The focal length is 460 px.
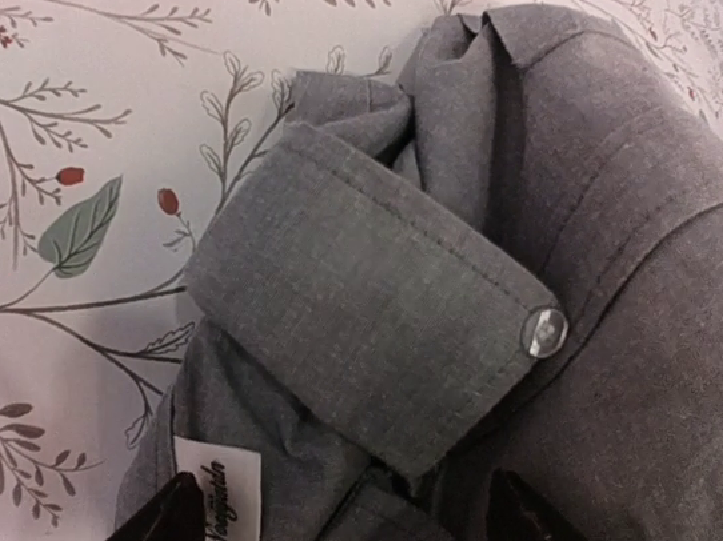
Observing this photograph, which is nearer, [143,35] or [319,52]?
[143,35]

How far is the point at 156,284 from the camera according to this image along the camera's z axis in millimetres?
119

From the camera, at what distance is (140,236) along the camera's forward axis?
0.118 m

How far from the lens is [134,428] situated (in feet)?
0.369

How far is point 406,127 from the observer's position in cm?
12.5

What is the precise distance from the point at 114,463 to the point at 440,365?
0.096m

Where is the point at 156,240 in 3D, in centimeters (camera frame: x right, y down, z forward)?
(-5.8, -0.8, 11.9)

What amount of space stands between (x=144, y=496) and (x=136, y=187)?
0.279ft

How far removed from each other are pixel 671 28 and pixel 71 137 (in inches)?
15.53

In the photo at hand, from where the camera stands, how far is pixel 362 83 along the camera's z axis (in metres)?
0.136

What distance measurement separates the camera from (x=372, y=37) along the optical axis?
0.500ft

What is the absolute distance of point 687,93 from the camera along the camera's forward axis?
260 mm

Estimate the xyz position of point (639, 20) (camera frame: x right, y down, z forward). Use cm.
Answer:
(19.4, -17.2, 24.2)

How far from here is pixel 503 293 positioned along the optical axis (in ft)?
0.296

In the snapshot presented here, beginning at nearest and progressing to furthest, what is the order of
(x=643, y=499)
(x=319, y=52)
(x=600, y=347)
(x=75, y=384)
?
(x=643, y=499) → (x=600, y=347) → (x=75, y=384) → (x=319, y=52)

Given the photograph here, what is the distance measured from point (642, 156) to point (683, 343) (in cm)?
4.0

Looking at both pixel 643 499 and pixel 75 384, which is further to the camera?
pixel 75 384

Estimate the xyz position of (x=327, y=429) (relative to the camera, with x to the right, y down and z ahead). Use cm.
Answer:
(-0.7, 3.2, 8.8)

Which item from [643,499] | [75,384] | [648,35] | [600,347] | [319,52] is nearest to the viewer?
[643,499]

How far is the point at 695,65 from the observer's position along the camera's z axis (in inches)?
10.90

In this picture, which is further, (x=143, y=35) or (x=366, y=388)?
(x=143, y=35)

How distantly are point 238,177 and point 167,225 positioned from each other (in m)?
0.025

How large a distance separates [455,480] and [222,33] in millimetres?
152
